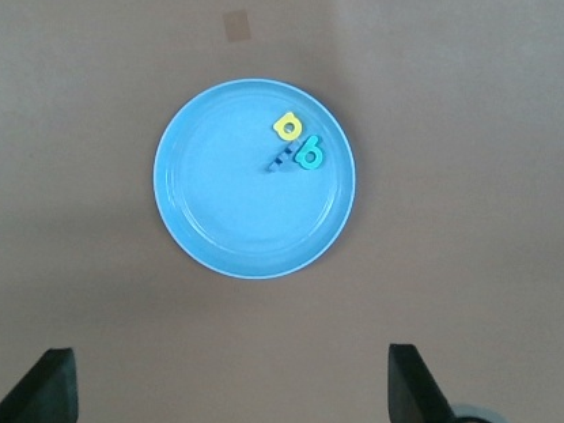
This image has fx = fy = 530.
Operator: how much do we shift the wrist sideways to center the fingers on the blue plate at (224, 219)
(Unit: inches)
Robot: left 1.3 in
Operator: With 28 in more along my pointing direction, would I still be short of the blue plate at (224, 219)? Reply YES or NO.
Robot: NO
